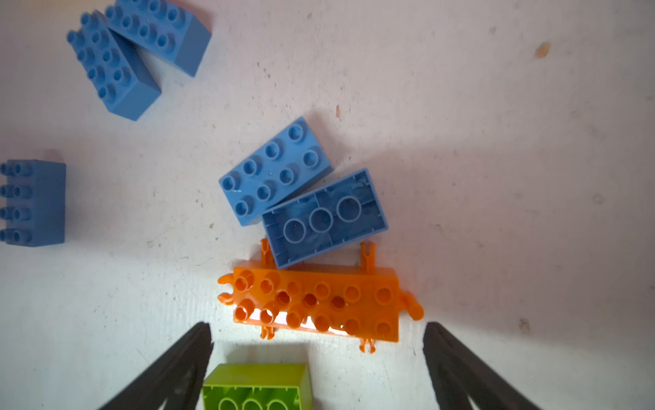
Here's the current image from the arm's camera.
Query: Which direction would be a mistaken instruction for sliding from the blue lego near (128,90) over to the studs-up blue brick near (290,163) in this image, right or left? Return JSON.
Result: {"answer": "left"}
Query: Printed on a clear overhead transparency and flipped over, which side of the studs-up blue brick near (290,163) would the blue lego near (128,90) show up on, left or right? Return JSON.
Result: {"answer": "right"}
